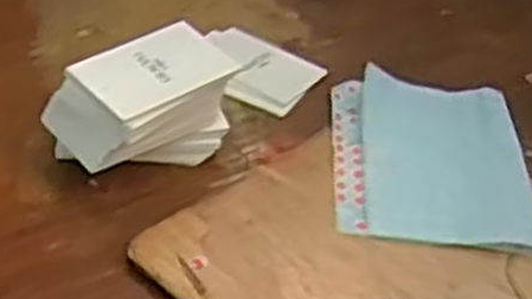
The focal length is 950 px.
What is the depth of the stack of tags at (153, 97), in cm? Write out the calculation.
Endpoints: (40, 122), (228, 122)
Physical size ≈ 11.7 cm
Size in the image = 228 - 40 = 188 px
Depth = focal length × physical size / size in the image = 950 × 11.7 / 188 = 59.1 cm
